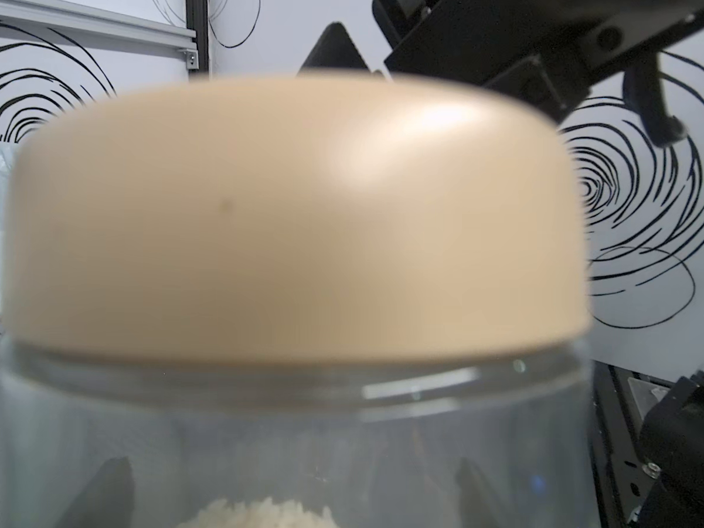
Quick one: the spot at x=254, y=40 or the spot at x=683, y=75, which is farther out from the camera?
spot at x=254, y=40
Which one is deeper in the image, the spot at x=97, y=440 or the spot at x=324, y=19?
spot at x=324, y=19
Which is more close to camera, the spot at x=608, y=524 or the spot at x=156, y=68?
spot at x=608, y=524
Camera distance of the spot at x=663, y=520, in centimeters? Number only.
35.1
how far away is the spot at x=254, y=40 from the spot at x=156, y=68
Use centimeters. Number only.
18.4
